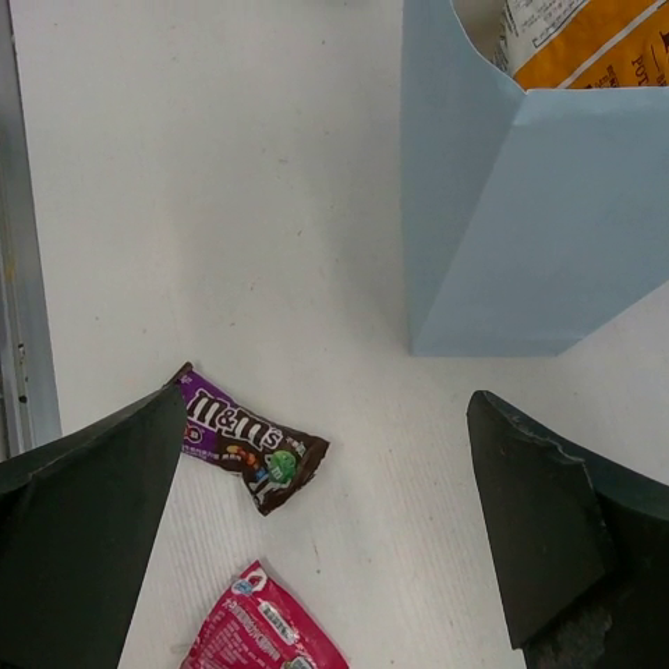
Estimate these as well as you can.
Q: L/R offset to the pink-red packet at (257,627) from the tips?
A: Left by 5.3cm
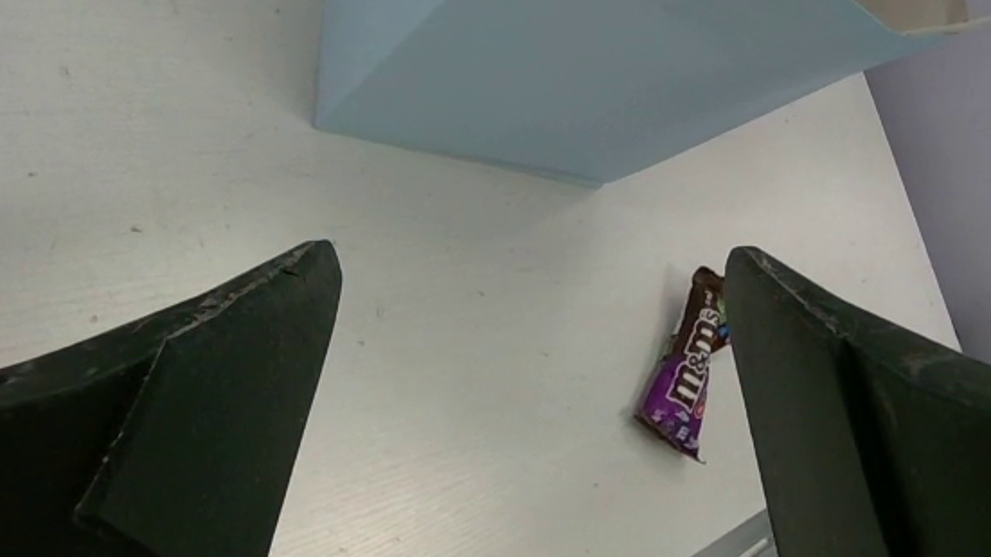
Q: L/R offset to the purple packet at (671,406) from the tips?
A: Right by 8.3cm
